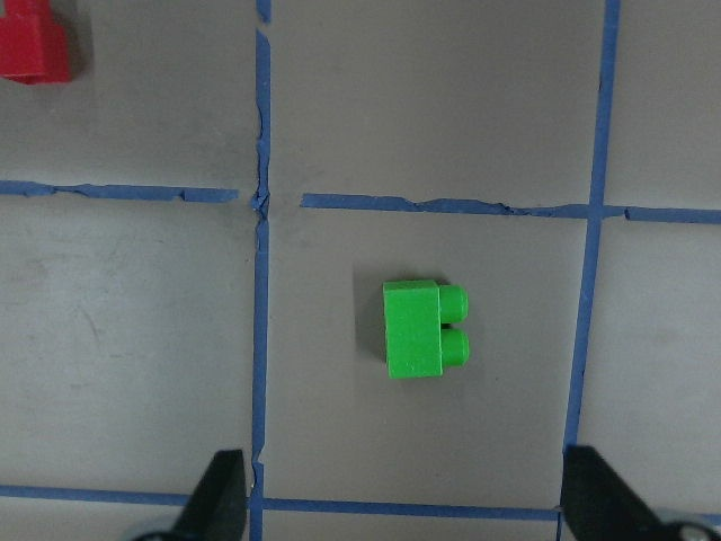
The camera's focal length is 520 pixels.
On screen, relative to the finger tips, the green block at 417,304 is higher.
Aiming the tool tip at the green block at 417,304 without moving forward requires 23 mm to the right and 16 mm up.
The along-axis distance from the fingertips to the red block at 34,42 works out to 187 mm.
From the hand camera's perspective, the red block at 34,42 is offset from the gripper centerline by 185 mm up.
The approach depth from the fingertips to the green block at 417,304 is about 195 mm.
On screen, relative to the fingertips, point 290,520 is lower.
